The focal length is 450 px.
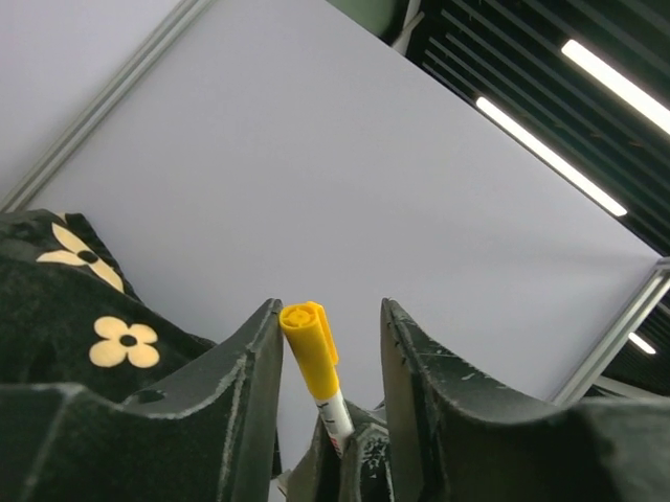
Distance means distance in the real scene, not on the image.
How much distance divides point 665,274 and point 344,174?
60.0 cm

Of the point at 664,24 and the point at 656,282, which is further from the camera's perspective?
the point at 664,24

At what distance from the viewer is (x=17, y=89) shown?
2.378ft

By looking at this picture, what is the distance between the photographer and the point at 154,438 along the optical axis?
4.5 centimetres

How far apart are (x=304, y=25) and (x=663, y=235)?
9.261ft

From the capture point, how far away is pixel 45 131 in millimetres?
831

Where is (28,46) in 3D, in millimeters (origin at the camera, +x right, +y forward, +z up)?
(-476, 691, 318)

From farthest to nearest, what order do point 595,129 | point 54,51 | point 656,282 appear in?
1. point 595,129
2. point 656,282
3. point 54,51

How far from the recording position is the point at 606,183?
2.750 meters

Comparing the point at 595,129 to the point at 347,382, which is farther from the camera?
the point at 595,129

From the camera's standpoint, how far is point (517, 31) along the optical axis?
7.406ft

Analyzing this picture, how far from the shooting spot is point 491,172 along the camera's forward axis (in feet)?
2.804

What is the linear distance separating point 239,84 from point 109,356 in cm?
55.7

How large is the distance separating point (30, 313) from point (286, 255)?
418 mm

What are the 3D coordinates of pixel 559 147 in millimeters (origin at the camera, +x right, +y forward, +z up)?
(1392, 2798, 640)

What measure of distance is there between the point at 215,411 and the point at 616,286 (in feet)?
3.066

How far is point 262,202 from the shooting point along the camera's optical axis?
873 mm

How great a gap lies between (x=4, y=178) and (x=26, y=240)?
20.1 cm

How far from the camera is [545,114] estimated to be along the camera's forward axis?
8.619ft

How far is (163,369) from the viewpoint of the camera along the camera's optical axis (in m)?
0.671

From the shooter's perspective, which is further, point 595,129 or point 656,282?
point 595,129

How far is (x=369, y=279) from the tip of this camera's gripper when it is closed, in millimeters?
707

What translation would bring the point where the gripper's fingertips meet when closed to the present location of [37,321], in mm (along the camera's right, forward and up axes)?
(-423, 486, -81)

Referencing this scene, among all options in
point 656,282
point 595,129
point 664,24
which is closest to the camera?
point 656,282

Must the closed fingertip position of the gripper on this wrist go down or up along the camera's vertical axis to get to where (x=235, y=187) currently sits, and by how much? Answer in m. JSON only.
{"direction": "up", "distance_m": 0.142}

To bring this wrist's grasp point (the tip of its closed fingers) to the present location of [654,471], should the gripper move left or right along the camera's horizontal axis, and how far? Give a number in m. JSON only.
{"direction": "right", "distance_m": 0.023}

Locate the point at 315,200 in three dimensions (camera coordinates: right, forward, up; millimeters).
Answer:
(-37, 868, 97)
